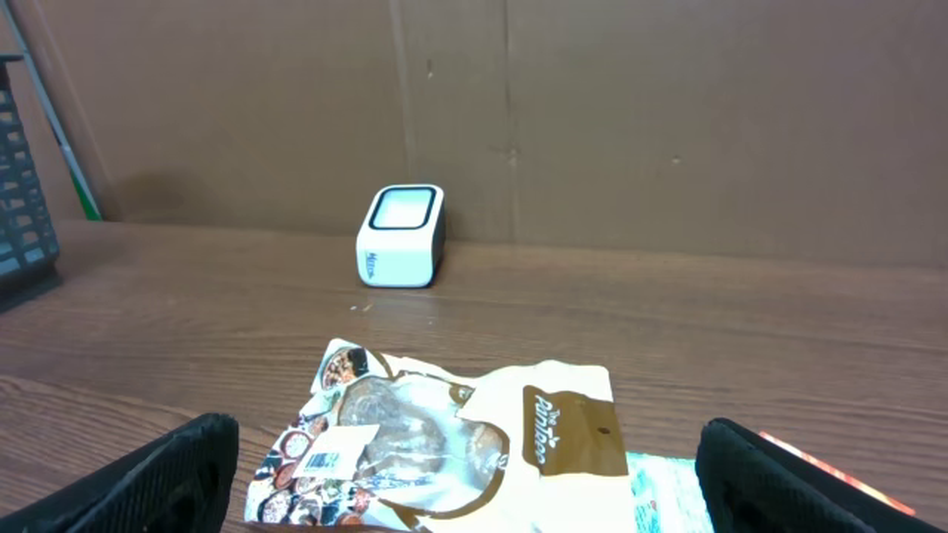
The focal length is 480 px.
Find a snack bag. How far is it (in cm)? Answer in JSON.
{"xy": [422, 449], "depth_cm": 30.8}
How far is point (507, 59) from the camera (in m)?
0.563
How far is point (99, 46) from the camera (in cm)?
76.0
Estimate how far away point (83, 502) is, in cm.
6.1
